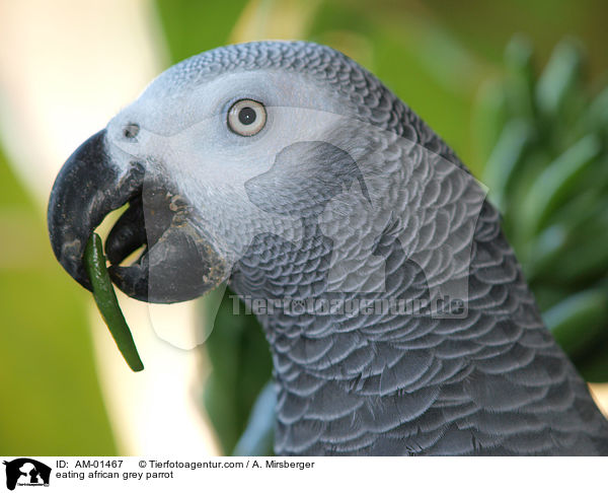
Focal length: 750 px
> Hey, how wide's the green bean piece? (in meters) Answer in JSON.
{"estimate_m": 0.004}
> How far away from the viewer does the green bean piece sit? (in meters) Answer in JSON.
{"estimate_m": 0.161}
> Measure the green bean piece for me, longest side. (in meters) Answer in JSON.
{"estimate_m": 0.030}
